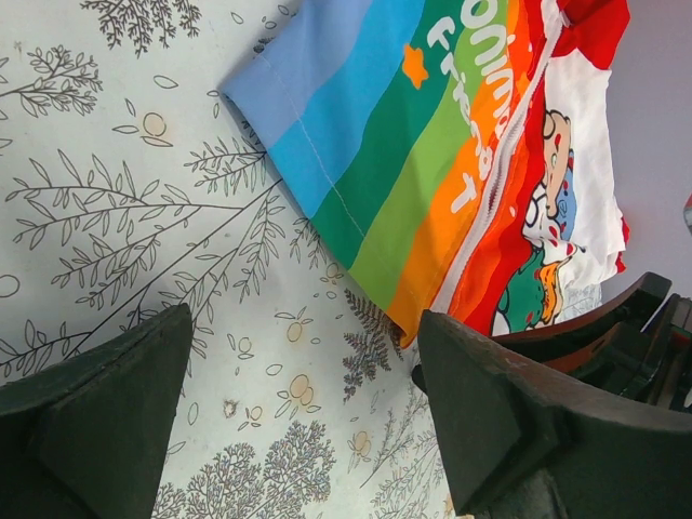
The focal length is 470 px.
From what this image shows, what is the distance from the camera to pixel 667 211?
597 mm

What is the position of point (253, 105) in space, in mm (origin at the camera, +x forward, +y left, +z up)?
(158, 32, 53)

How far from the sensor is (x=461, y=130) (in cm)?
28.1

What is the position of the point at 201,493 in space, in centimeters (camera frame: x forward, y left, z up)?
(16.0, 5.1, -8.3)

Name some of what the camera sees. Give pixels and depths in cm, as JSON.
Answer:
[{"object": "jacket", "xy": [393, 141], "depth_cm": 23.2}]

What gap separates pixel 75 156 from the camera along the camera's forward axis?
0.396 feet

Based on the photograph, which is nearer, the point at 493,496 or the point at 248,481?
the point at 493,496

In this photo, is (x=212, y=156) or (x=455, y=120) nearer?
(x=212, y=156)

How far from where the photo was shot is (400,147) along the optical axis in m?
0.238

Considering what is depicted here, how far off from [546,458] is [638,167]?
0.629 m

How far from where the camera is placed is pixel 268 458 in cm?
18.4

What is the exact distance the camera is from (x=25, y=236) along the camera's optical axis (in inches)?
4.43

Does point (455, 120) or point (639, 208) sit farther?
point (639, 208)

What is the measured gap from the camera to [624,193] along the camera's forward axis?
0.613m

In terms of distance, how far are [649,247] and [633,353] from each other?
543mm

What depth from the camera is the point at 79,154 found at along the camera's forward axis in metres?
0.122

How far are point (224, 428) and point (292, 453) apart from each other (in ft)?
0.137

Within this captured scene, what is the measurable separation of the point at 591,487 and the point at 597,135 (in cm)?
53.9
